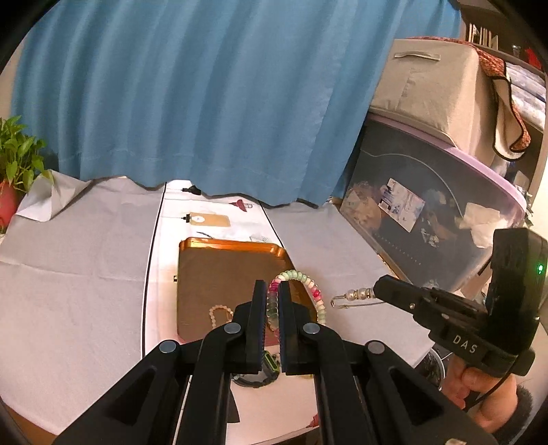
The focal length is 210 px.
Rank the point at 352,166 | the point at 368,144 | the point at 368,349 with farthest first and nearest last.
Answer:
the point at 352,166
the point at 368,144
the point at 368,349

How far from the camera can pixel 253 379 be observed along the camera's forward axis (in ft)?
0.79

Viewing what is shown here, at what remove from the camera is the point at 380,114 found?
22.43 inches

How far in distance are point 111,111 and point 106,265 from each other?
1.430ft

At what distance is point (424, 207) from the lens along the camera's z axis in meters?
0.49

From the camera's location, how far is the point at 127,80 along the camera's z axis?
370 mm

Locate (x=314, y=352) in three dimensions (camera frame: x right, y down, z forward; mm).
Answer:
(16, 45, 68)

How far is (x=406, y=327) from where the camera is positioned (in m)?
0.41

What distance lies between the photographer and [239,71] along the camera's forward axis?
42.1 cm

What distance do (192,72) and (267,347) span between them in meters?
0.68

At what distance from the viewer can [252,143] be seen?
0.58 m

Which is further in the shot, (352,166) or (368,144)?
(352,166)

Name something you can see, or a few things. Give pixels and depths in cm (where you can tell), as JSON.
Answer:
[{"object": "dark storage bin", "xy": [428, 209], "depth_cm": 47.9}, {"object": "pearl bracelet", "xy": [219, 313]}, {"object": "tan tag", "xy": [209, 220], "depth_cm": 55.6}, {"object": "blue curtain", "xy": [206, 103], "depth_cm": 50.0}, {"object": "copper tray", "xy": [226, 270], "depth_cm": 42.9}]

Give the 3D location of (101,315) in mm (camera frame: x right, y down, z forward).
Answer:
(-282, 137, 243)

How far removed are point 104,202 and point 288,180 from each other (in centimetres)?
57.1

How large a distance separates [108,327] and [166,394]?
0.31 metres

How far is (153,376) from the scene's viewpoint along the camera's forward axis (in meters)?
0.05

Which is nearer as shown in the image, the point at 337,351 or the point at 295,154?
the point at 337,351
